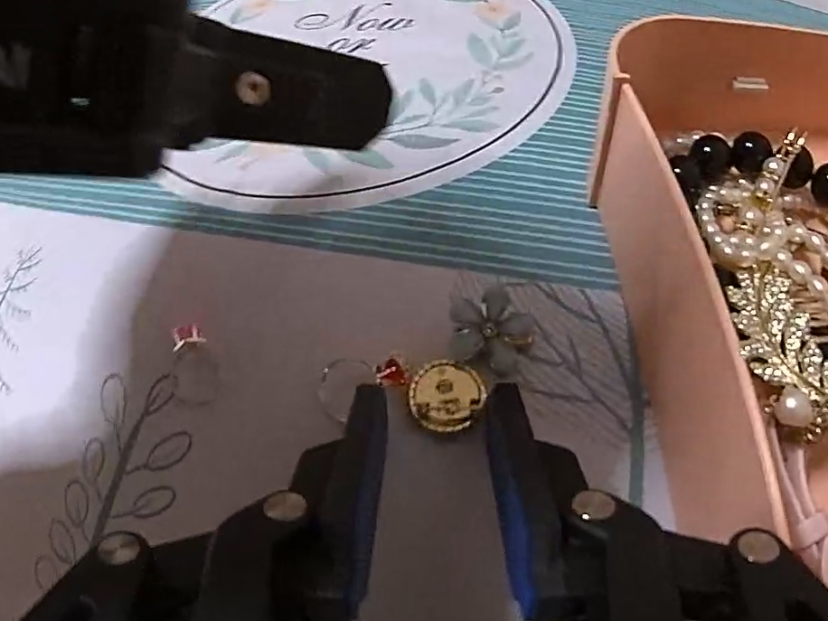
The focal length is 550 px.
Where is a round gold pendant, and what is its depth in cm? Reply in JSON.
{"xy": [449, 399], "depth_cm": 12.7}
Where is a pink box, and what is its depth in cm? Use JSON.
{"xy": [633, 268], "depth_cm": 13.7}
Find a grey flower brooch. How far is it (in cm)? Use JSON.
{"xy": [490, 326], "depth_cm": 14.3}
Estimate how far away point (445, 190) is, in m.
0.173
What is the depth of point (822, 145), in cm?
17.5
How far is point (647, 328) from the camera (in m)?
0.128
